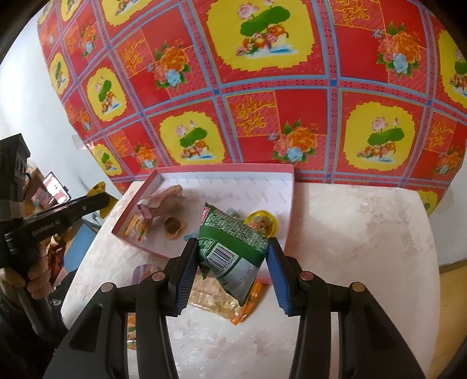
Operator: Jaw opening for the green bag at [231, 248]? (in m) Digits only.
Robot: 0.044
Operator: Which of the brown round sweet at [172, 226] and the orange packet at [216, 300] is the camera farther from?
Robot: brown round sweet
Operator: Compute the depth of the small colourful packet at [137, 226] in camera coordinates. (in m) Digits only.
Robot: 0.265
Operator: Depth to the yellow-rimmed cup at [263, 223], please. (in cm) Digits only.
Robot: 19.5
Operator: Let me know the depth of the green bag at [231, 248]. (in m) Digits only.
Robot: 0.105
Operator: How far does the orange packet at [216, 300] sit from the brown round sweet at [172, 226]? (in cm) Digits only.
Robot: 13.8
